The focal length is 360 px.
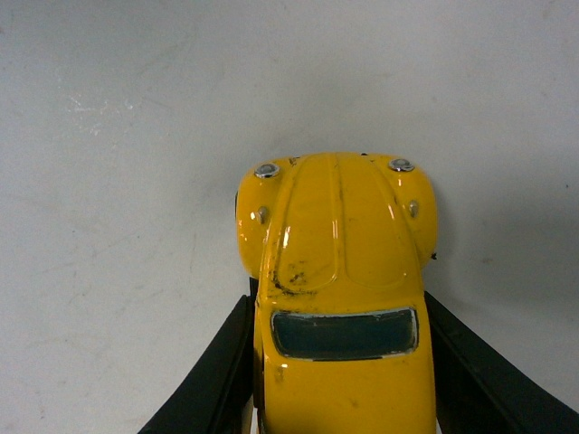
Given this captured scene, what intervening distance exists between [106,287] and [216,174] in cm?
5.1

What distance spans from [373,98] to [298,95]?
0.023 metres

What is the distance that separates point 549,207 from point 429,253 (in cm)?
5.9

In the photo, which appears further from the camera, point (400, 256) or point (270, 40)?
point (270, 40)

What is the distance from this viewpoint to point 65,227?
112mm

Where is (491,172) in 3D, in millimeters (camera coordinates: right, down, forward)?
(65, -16, 115)

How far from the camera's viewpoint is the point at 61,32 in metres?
0.109

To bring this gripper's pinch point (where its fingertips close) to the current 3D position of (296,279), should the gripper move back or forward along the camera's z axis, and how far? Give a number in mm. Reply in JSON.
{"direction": "back", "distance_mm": 24}

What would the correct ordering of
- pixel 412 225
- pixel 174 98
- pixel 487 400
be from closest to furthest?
pixel 487 400
pixel 412 225
pixel 174 98

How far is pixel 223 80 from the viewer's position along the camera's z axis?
0.111 meters

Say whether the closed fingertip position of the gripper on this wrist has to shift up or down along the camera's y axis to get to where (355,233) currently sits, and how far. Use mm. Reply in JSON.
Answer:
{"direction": "up", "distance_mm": 20}

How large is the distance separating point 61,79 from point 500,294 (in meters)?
0.156

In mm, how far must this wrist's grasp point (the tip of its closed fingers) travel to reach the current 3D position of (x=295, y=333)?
29

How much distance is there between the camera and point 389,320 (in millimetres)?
74

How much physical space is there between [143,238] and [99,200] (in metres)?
0.018

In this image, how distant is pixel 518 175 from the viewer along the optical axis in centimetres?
11.5

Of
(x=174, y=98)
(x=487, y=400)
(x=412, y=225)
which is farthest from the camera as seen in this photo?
(x=174, y=98)

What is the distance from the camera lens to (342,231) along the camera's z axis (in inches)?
3.10

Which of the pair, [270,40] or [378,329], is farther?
[270,40]

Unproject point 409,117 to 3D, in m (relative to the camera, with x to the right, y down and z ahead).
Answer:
(0.038, -0.033, 0.113)

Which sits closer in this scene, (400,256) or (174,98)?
(400,256)

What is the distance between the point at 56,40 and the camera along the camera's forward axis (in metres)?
0.109

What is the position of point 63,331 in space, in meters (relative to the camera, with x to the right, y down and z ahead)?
(-0.073, 0.036, 0.116)

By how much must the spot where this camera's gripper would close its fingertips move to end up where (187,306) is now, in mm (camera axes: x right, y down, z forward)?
(-40, 4, 13)

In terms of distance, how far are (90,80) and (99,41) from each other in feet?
0.041

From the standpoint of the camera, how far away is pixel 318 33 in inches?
4.33

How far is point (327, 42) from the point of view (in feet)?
0.362
